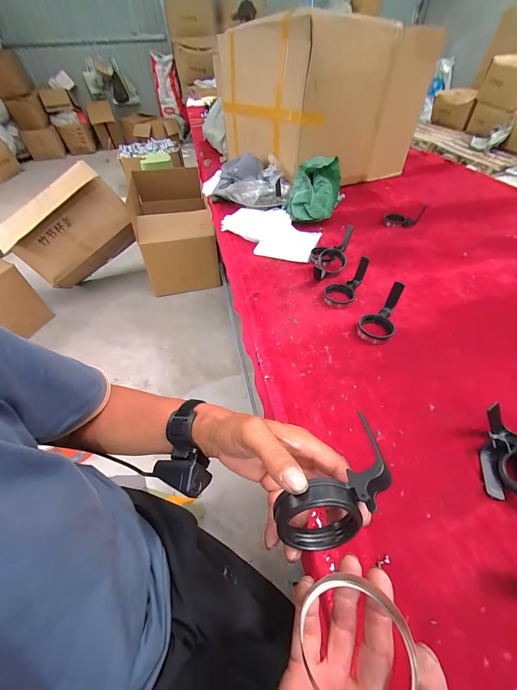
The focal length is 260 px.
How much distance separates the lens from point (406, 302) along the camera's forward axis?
2.081ft

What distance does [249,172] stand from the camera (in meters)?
1.07

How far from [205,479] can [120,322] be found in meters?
1.48

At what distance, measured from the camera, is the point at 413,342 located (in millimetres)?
537

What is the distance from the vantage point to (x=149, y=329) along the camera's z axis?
59.83 inches

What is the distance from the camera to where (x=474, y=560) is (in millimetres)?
310

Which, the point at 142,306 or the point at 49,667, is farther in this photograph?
the point at 142,306

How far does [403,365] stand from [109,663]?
1.794 feet

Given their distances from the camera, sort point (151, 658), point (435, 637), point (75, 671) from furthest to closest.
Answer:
point (151, 658) > point (435, 637) > point (75, 671)

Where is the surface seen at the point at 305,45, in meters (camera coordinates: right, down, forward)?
(0.142, -0.908, 0.799)

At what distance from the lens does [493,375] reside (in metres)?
0.47

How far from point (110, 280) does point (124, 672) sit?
1994mm

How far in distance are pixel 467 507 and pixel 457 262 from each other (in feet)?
2.09

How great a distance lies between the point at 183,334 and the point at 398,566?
4.548 ft

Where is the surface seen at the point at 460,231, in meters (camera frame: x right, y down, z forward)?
(0.668, -0.375, 0.870)

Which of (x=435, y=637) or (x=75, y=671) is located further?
(x=435, y=637)

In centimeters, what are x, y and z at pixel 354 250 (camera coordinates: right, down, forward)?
(29.2, -28.8, 80.2)

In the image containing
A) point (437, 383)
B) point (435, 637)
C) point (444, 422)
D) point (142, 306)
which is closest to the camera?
point (435, 637)

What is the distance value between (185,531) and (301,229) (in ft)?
2.81

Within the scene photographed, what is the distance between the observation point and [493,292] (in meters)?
0.64

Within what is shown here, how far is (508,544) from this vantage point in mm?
323

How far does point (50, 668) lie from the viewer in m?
0.20

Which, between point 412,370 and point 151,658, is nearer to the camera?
point 151,658
